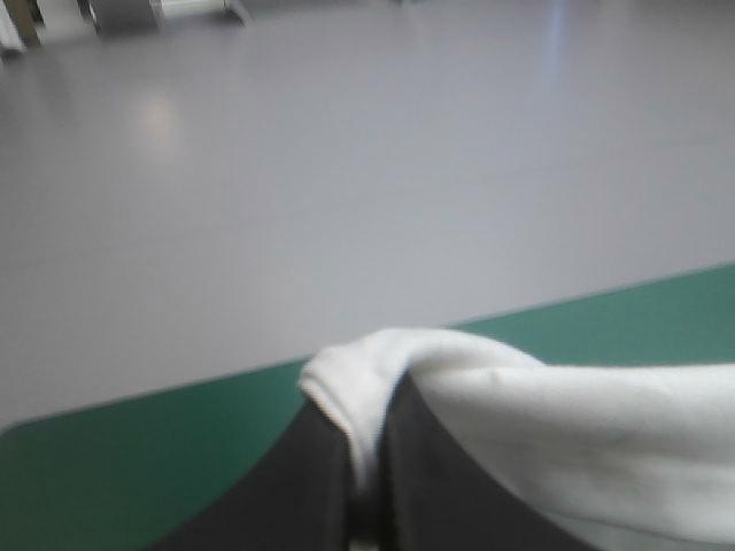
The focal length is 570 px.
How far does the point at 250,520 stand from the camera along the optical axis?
2.51 inches

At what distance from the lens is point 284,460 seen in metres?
0.078

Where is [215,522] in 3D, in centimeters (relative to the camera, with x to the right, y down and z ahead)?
(-1.6, 3.0, 6.3)

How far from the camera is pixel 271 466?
0.077 m

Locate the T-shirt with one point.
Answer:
(551, 424)

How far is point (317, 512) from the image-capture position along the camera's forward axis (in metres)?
0.065

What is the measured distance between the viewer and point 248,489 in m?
0.071

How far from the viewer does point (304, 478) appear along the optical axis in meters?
0.074

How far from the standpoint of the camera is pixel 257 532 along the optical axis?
61 mm

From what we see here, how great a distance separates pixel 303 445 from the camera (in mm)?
82
